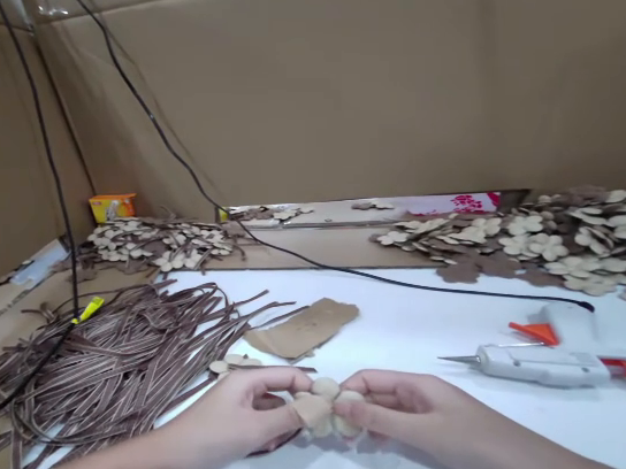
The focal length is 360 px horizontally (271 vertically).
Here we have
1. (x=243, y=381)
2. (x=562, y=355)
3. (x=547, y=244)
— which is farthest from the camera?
(x=547, y=244)

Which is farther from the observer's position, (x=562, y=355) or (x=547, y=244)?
(x=547, y=244)

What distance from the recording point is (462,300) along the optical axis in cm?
43.6

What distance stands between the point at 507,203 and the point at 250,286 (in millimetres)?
439

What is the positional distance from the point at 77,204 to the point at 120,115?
8.18 inches

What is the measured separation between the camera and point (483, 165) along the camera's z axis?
2.086 ft

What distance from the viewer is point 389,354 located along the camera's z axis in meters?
0.343

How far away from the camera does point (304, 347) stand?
0.345 metres

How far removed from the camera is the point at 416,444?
0.664ft

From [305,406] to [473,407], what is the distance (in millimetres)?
92

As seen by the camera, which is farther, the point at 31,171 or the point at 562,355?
the point at 31,171

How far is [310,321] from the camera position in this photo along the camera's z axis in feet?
1.258

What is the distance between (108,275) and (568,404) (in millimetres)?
511

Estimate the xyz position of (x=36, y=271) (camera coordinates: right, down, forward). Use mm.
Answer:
(-440, 74, 495)

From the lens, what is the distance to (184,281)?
47.3 centimetres

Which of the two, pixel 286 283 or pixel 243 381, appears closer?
pixel 243 381

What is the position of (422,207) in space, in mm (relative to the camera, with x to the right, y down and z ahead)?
(181, -59, 717)

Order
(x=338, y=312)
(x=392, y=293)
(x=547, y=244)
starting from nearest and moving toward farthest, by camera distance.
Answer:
(x=338, y=312)
(x=392, y=293)
(x=547, y=244)

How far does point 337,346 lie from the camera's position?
350 mm

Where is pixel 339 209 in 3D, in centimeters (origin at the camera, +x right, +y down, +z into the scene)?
(4.4, -6.1, 75.6)

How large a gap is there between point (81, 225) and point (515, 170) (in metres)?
0.684

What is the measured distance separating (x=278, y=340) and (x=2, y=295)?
431 millimetres

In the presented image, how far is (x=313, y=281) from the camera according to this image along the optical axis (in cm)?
47.3
